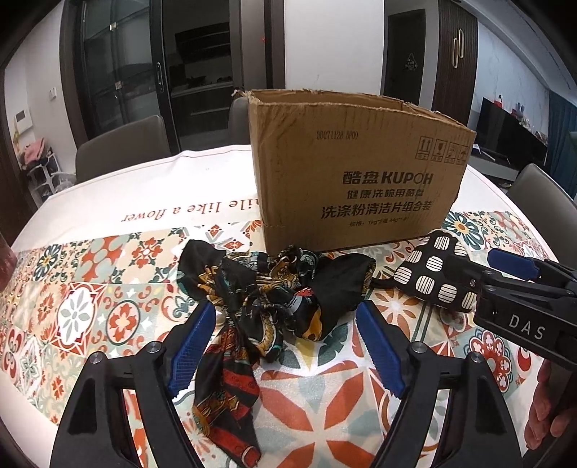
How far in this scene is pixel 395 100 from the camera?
24.7cm

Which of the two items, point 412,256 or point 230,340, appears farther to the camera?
point 412,256

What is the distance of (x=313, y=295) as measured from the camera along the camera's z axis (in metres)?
0.15

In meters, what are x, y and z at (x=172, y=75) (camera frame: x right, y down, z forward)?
(-1.737, -2.610, 2.325)

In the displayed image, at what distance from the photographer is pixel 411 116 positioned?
0.442ft

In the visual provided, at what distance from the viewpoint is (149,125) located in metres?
0.46

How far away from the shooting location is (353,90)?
3.412ft

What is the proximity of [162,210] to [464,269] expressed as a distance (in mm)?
371

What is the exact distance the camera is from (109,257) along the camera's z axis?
0.23m

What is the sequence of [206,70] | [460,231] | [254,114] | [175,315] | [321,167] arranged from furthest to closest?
[206,70]
[460,231]
[175,315]
[321,167]
[254,114]

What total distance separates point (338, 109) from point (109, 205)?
438mm

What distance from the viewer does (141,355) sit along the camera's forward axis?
0.205 feet

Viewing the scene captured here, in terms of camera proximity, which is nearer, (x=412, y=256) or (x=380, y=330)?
(x=380, y=330)

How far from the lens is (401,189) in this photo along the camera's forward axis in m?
0.19

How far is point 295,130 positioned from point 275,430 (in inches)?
8.29

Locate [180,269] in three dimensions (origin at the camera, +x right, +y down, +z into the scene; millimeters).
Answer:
(-115, 27, 221)

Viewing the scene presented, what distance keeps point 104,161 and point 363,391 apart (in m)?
0.78

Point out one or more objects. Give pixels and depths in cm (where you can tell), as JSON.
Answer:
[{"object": "colourful tile-pattern cloth", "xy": [90, 288]}, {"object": "crumpled black patterned silk scarf", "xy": [267, 299], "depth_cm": 15.1}, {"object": "open cardboard box", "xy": [353, 169], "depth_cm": 16.6}]
